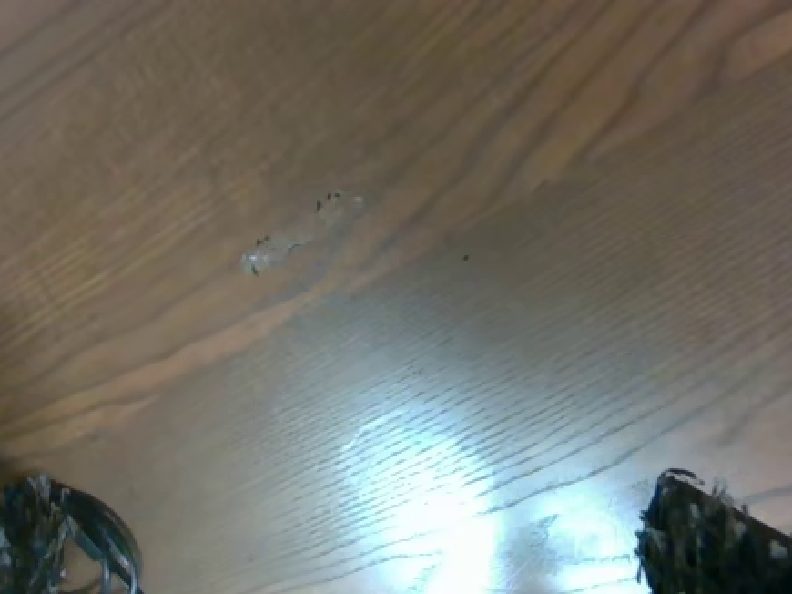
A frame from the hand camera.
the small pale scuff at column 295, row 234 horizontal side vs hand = Left.
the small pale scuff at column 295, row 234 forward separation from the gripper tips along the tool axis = 10 in.
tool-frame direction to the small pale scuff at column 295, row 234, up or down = Down.
